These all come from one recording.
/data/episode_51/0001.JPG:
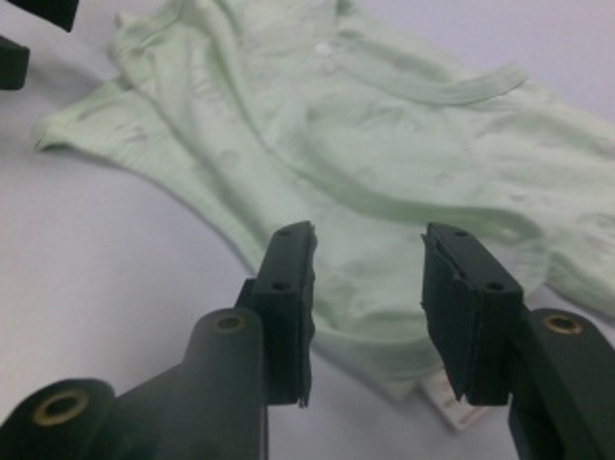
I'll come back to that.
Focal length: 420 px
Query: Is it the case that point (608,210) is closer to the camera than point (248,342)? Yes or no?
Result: no
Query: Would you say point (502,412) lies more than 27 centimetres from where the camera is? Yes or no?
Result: no
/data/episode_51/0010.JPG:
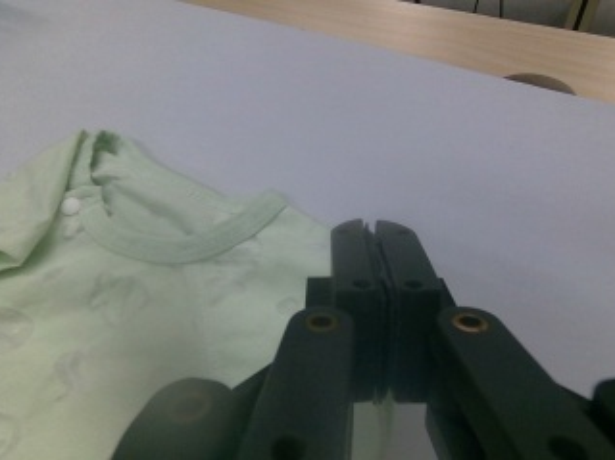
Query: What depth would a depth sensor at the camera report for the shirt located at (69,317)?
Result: About 16.8 centimetres.
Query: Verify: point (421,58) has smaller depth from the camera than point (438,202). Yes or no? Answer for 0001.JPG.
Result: no
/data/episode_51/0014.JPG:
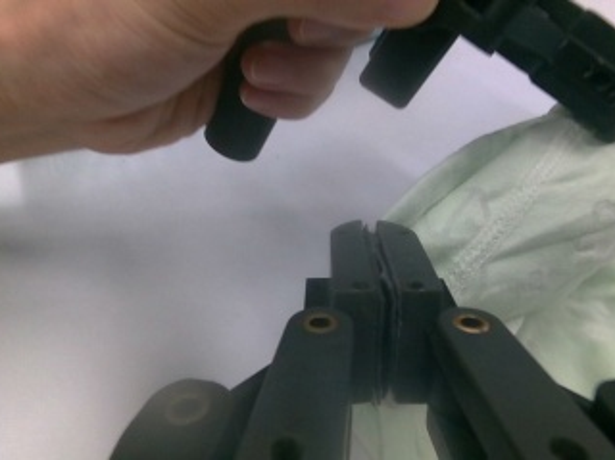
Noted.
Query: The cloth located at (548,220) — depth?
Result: 10.2 centimetres from the camera.
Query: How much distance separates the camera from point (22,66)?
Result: Depth: 11.5 centimetres.
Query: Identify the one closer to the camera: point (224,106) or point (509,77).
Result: Going with point (224,106).
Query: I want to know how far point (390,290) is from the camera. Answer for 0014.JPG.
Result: The camera is 8.1 centimetres from point (390,290).
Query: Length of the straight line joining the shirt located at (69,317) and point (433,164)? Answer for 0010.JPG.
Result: Around 16.5 centimetres.
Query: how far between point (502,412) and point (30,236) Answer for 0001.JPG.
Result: I'd say 17.5 centimetres.
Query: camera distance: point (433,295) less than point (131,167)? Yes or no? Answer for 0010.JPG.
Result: yes
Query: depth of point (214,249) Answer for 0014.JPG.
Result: Looks like 21.2 centimetres.
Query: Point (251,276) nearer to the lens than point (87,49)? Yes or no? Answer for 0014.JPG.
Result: no
